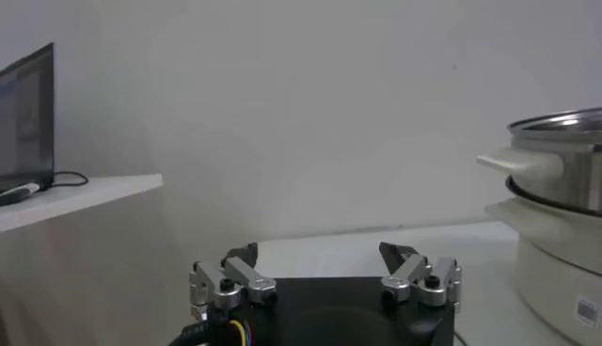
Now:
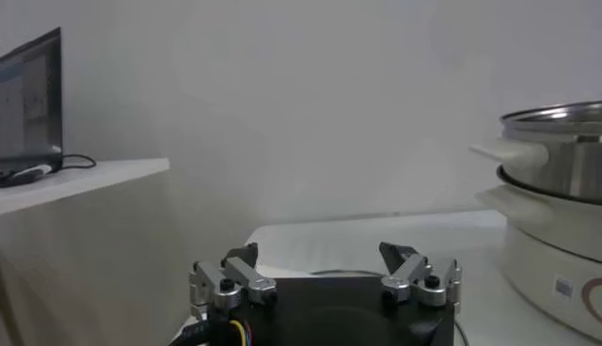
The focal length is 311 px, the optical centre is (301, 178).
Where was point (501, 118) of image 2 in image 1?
[509, 127]
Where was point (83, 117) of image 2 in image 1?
[78, 132]
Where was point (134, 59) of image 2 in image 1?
[130, 74]
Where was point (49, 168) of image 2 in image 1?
[36, 187]
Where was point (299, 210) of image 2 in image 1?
[299, 224]
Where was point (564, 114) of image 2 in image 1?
[575, 121]
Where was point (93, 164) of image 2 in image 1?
[85, 181]
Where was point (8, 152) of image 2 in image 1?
[1, 170]
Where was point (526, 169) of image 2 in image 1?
[539, 181]
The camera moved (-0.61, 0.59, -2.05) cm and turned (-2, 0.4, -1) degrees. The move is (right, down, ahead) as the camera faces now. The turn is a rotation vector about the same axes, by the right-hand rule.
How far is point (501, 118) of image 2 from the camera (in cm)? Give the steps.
In image 1: (509, 127)
Lens distortion: small
Corrected for the turn = (509, 127) rotated by (2, -0.4, 1) degrees = (508, 120)
Parallax in x = 508 − 501 = 7 px, too small to triangulate
Estimated depth ≈ 39.2 cm
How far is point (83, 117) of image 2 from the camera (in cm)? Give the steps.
In image 1: (78, 132)
Lens distortion: small
Corrected for the turn = (78, 132) rotated by (2, -0.4, 1) degrees = (74, 117)
Parallax in x = 74 − 83 = -9 px, too small to triangulate
Estimated depth ≈ 80.8 cm
